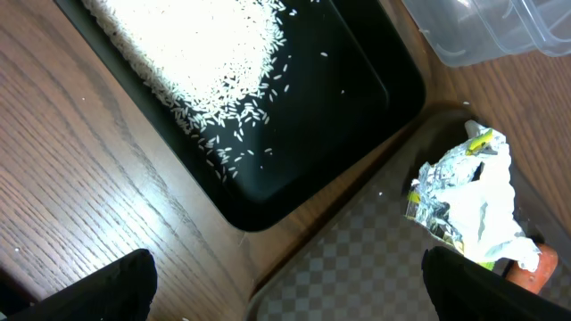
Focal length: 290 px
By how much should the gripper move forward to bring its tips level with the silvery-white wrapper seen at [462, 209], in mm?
137 millimetres
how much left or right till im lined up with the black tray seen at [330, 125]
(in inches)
Right 1.5 inches
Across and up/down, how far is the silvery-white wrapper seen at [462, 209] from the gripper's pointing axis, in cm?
Right 15.4 centimetres, down 7.7 centimetres
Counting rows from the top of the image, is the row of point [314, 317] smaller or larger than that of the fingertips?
Larger
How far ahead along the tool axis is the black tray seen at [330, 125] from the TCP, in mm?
170 millimetres
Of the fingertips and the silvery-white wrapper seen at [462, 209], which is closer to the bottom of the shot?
The fingertips
